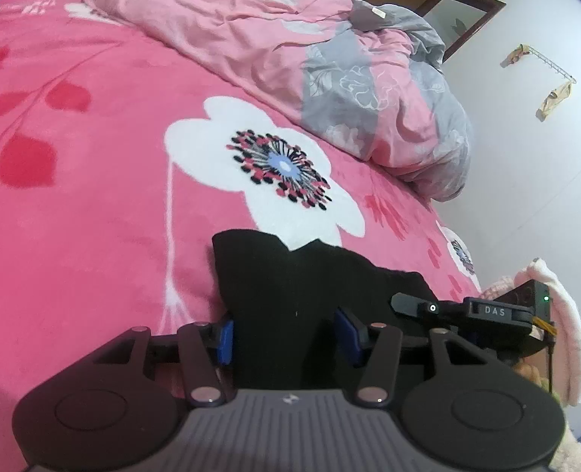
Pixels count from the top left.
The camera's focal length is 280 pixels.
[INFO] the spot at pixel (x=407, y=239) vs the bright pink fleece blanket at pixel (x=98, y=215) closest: the bright pink fleece blanket at pixel (x=98, y=215)
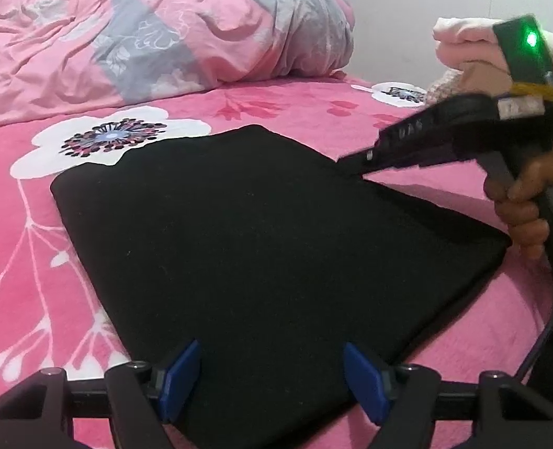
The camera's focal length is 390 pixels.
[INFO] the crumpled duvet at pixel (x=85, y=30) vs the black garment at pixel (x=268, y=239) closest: the black garment
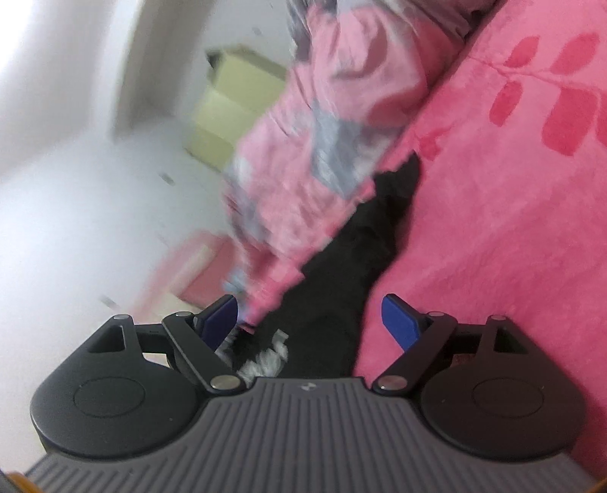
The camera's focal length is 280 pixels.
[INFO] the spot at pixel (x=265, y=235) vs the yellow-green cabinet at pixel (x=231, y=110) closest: the spot at pixel (x=265, y=235)
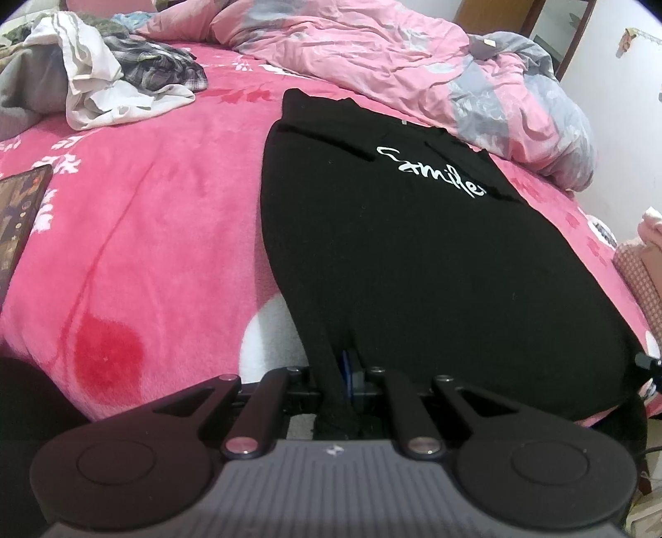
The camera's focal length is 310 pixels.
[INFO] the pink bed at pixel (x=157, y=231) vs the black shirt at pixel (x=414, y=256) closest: the pink bed
